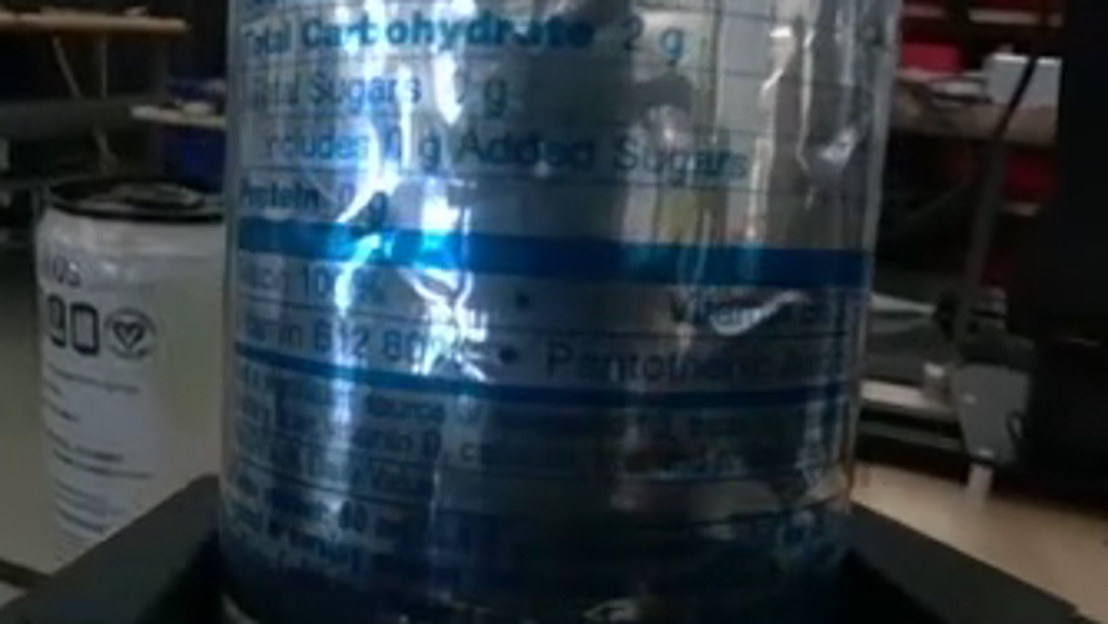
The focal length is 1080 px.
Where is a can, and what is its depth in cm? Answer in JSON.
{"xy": [545, 313], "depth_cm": 7.0}
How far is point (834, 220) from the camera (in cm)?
7.5
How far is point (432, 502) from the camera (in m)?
0.072
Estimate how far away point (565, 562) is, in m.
0.071
